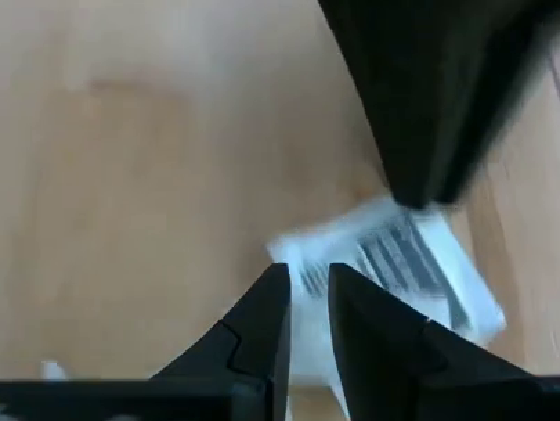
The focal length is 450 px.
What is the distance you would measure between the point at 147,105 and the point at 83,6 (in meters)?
0.05

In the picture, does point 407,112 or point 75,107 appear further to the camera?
point 75,107

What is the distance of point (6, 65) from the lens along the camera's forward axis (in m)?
0.14

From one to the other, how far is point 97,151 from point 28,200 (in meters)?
0.02

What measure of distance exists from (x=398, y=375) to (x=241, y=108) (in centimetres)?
10.5

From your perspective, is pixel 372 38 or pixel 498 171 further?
pixel 498 171

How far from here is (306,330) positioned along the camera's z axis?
0.12m

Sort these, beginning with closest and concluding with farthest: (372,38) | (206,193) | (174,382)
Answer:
(174,382) → (372,38) → (206,193)

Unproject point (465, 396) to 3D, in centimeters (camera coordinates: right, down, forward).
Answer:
(1.9, 1.9, 4.7)

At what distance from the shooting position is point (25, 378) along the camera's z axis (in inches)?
4.45

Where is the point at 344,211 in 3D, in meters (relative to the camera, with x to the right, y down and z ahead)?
(0.020, 0.000, 0.139)

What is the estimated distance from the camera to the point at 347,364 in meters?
0.09

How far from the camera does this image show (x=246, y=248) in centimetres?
13.1

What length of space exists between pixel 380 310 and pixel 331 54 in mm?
108

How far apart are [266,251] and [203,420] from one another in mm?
96

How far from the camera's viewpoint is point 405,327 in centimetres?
7.2

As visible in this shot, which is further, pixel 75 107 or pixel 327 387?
pixel 75 107

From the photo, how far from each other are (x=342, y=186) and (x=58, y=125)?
0.296 ft

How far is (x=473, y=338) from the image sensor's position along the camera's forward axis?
0.422ft

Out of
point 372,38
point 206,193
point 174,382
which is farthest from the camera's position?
point 206,193

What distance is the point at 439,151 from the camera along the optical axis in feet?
0.40

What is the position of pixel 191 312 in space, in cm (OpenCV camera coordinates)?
(-2.4, 2.8, 12.3)

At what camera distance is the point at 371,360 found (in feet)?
0.24
